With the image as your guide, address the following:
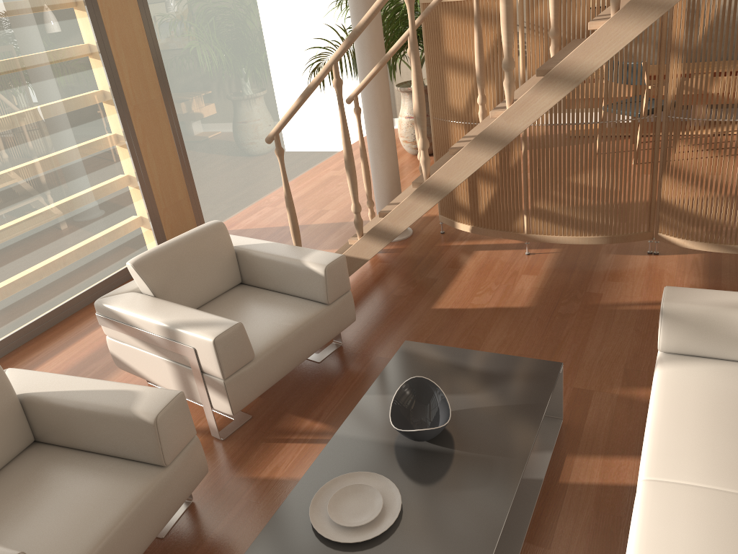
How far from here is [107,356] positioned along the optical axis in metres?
3.75

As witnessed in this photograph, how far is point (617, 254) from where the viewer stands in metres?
4.07

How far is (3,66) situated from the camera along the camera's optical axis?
3773mm

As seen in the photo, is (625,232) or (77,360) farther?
(625,232)

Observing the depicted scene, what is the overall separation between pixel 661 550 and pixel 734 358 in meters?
0.97

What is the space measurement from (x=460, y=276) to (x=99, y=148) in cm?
263

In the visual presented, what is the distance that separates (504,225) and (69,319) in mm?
2970

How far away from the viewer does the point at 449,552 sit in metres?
1.84

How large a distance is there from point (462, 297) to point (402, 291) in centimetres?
39

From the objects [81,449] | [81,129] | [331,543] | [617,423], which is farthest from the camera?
[81,129]

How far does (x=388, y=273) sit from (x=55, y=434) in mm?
2375

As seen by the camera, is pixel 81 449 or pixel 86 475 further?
pixel 81 449

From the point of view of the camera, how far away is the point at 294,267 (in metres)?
3.20

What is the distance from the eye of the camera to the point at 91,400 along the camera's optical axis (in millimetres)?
2288

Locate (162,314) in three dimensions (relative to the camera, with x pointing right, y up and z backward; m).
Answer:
(-0.92, -0.17, -2.83)

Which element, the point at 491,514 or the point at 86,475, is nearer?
the point at 491,514

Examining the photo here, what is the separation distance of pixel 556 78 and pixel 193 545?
2315 millimetres

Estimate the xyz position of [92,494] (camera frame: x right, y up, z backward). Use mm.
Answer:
(-913, -718, -2112)

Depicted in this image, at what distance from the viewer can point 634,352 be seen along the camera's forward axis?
10.2 feet

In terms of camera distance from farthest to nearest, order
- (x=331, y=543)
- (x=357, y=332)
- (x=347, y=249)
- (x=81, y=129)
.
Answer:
1. (x=81, y=129)
2. (x=347, y=249)
3. (x=357, y=332)
4. (x=331, y=543)

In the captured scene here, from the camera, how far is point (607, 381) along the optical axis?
2.92 meters

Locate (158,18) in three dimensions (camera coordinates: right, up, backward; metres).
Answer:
(-1.58, 1.95, -4.81)

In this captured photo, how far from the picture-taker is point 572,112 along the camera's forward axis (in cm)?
371
